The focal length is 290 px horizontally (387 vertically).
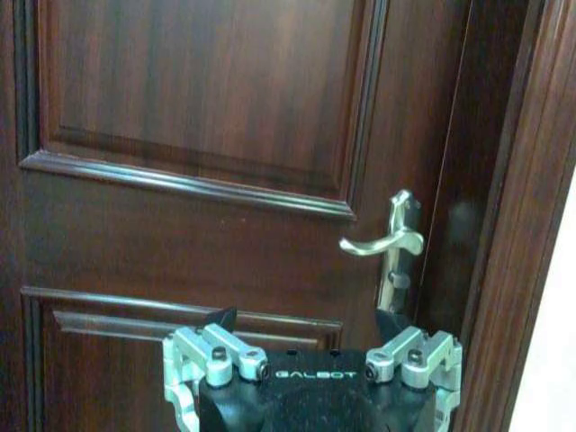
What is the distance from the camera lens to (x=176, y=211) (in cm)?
38.8

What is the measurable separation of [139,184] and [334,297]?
0.961 feet

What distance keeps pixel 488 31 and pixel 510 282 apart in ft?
0.737

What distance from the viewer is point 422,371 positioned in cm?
11.9

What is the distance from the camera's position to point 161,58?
360mm

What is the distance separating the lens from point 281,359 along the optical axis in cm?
13.3

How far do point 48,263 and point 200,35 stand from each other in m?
0.301

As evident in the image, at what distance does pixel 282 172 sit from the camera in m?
0.397

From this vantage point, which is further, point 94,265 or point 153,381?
point 153,381

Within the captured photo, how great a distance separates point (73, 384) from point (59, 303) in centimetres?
9.4

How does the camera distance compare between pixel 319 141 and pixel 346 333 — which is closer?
pixel 319 141

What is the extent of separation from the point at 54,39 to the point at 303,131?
12.27 inches

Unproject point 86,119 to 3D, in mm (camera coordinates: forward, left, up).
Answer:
(362, 258, 94)

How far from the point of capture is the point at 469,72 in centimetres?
37.2

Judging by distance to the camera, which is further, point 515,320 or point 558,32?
point 515,320

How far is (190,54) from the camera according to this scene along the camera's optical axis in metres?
0.363

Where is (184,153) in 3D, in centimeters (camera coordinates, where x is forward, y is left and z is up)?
(38.0, 14.2, 6.4)

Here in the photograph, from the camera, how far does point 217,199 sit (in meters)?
0.391

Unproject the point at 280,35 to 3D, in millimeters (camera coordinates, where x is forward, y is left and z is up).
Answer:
(370, 15, 176)

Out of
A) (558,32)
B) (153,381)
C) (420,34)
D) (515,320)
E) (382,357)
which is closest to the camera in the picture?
(382,357)

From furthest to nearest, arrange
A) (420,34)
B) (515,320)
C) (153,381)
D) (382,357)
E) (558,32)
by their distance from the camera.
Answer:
1. (153,381)
2. (420,34)
3. (515,320)
4. (558,32)
5. (382,357)

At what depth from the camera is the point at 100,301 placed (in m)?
0.396

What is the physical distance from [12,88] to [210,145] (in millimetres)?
235
